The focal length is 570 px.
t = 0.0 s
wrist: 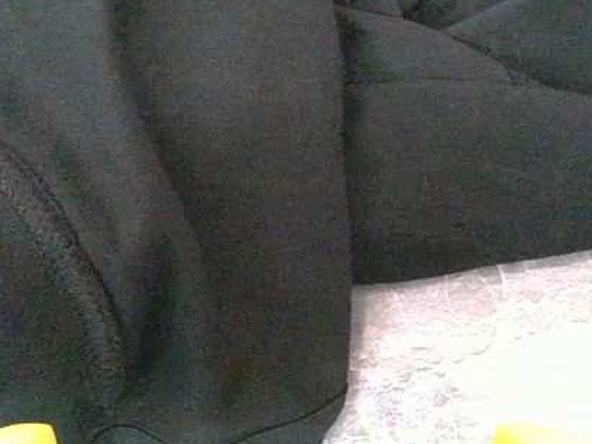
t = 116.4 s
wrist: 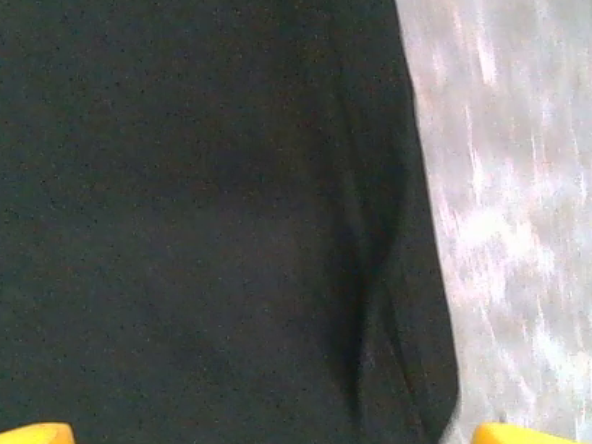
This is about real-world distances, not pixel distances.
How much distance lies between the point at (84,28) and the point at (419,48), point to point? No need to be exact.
116 mm
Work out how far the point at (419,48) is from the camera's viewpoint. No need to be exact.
205 mm
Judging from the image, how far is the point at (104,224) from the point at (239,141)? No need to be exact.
54 mm
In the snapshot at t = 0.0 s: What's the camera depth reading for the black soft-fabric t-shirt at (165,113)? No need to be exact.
143 mm
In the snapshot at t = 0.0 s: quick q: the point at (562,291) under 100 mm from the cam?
No
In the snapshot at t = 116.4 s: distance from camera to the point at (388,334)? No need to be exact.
201 mm
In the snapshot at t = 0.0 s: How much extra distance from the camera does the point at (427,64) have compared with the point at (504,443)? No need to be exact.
91 mm
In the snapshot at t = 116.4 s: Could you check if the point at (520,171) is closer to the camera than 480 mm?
Yes
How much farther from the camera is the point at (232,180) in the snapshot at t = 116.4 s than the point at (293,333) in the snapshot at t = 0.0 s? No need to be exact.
35 mm
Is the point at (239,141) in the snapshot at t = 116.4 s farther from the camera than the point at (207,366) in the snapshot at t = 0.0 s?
Yes
